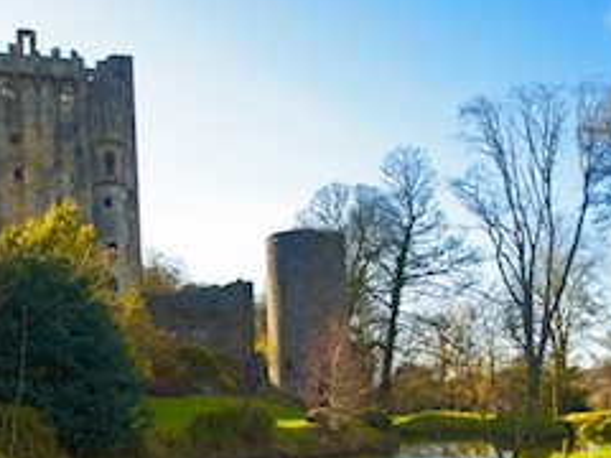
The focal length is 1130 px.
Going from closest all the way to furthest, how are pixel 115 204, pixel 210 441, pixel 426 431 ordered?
pixel 210 441, pixel 426 431, pixel 115 204

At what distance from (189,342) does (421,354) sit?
33.0 feet

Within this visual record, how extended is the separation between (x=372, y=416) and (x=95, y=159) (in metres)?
29.5

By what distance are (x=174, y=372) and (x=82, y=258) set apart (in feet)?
31.7

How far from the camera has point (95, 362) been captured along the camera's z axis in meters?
24.1

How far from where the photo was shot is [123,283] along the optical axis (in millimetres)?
55681

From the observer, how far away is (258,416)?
103ft

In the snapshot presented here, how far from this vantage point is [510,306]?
22.5 meters

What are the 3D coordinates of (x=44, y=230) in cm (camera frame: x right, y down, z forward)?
(-790, 5, 3453)

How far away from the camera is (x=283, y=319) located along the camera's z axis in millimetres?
45899

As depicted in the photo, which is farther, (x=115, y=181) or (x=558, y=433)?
(x=115, y=181)

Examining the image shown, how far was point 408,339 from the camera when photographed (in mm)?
46056

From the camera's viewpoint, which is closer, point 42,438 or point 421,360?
point 42,438

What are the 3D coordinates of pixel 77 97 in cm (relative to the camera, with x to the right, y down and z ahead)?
(-1271, -731, 6376)

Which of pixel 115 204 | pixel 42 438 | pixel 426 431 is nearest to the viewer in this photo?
pixel 42 438

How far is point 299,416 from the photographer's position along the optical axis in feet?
131

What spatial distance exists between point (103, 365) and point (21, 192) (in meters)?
39.3

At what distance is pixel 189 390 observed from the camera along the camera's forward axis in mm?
42410

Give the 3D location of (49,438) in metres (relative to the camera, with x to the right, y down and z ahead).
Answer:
(-5.12, 4.22, 22.73)

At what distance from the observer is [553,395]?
127 feet

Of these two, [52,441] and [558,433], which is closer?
[52,441]

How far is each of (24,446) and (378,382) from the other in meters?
26.3

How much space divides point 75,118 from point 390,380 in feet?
89.0
